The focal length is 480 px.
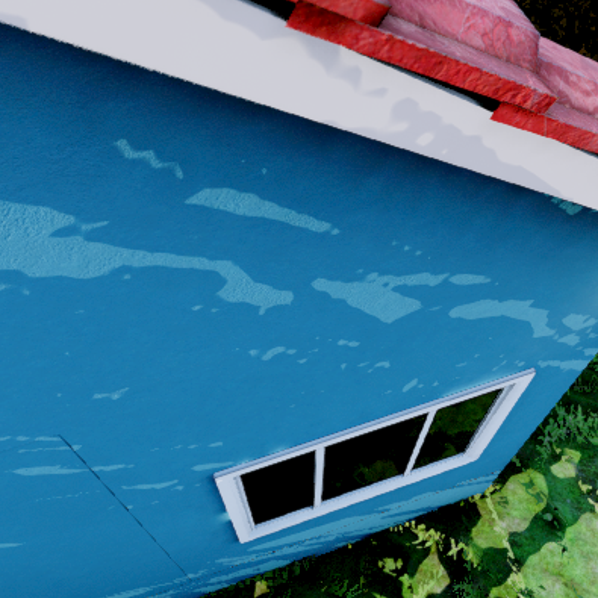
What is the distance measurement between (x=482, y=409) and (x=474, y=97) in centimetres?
233

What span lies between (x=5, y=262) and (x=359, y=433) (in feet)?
7.18

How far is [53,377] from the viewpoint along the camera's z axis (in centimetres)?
162

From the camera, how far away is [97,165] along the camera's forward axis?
3.61 feet

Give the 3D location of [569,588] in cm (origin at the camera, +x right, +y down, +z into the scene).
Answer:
(252, 269, 498)

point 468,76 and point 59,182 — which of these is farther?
point 59,182

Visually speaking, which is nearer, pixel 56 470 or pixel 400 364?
pixel 56 470

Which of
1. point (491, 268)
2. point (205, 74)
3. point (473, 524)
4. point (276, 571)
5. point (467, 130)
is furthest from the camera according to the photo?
point (473, 524)

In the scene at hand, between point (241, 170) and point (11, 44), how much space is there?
582mm

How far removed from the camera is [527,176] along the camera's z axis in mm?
1209

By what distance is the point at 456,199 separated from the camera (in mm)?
1653

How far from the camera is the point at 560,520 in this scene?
5336 millimetres

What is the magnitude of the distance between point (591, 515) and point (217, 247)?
557 centimetres

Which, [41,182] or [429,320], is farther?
[429,320]

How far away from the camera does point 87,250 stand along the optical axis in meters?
1.27

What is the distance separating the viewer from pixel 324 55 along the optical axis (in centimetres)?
78

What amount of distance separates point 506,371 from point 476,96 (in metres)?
1.78

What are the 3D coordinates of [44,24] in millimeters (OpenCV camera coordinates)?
(-345, -372, 606)

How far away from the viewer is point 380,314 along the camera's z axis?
2038mm

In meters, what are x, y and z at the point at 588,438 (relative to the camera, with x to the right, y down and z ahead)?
(3.16, 1.51, 5.75)

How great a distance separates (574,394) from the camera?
6.18 meters

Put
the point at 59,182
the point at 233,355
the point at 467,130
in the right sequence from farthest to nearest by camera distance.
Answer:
1. the point at 233,355
2. the point at 59,182
3. the point at 467,130

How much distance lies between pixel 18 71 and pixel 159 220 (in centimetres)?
49
